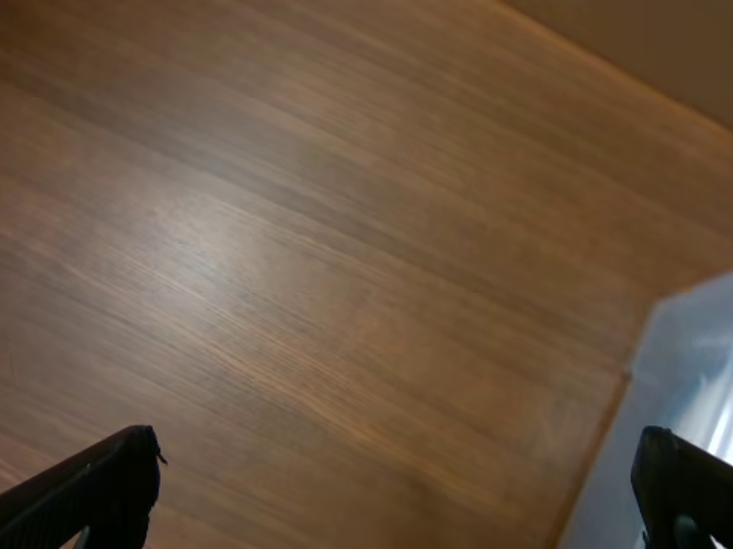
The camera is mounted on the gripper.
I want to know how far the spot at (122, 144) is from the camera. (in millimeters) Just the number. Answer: 393
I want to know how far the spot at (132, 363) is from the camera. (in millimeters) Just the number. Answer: 362
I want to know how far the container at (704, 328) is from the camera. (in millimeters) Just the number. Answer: 291
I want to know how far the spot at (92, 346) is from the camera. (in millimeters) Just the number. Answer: 363
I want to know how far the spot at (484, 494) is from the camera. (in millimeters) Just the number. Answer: 352
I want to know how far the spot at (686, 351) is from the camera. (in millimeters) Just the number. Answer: 301
